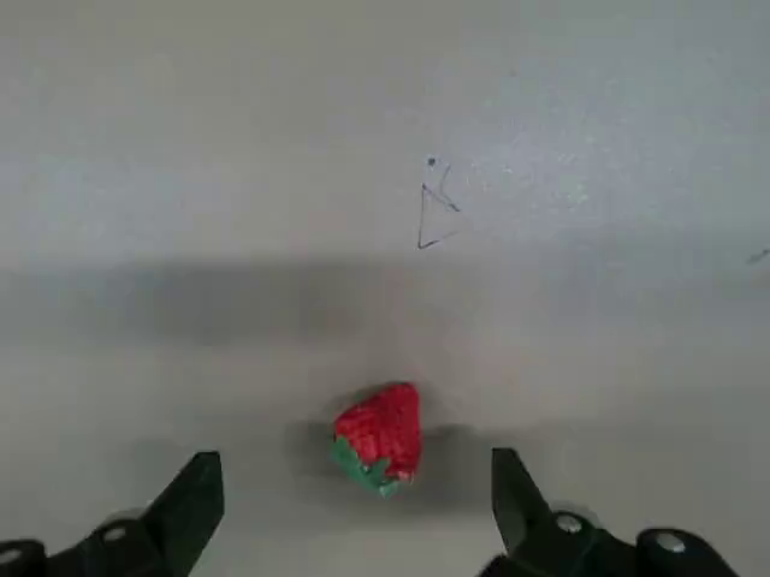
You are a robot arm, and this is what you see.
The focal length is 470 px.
sensor-to-strawberry distance (cm): 15.2
the strawberry grip opening (cm): 3.0
